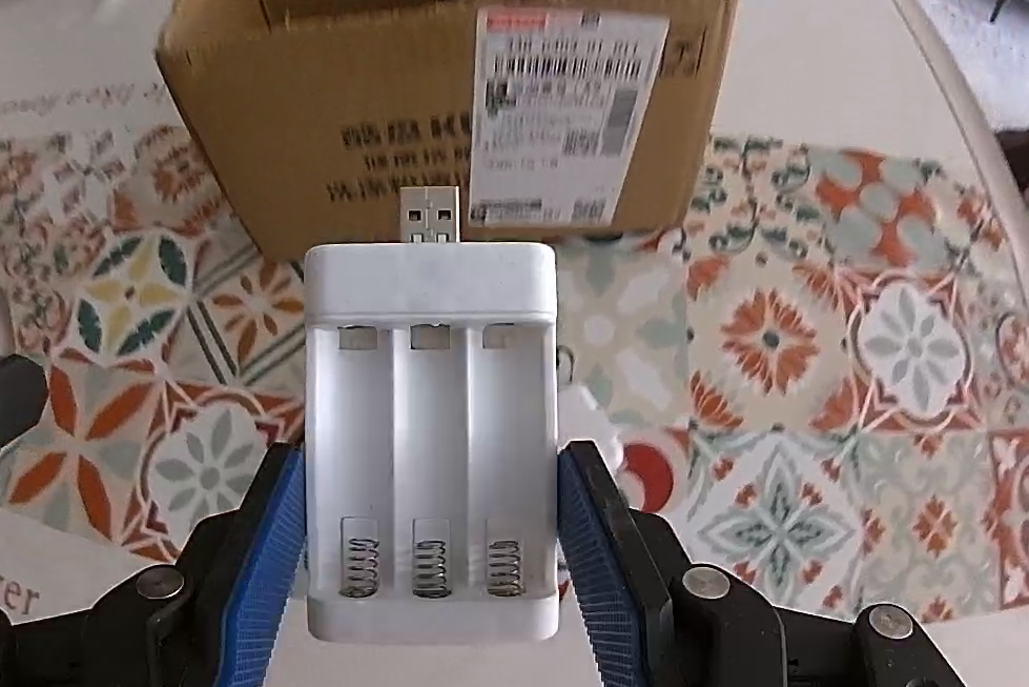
The white battery charger doesn't move. Which direction in the frame, up or down, does the cardboard box near <325, 34> have to travel to reach it? Answer in JSON.
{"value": "down"}

From this view, does the white battery charger appear narrower than 0.8 inches? Answer in JSON.
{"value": false}

Which way sideways should the cardboard box near <325, 34> move so that it sits halfway across the photo horizontally? Answer in JSON.
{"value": "right"}

to bring the white battery charger to the cardboard box near <325, 34>, closer to camera or farther from camera? Answer in JSON.
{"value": "farther"}

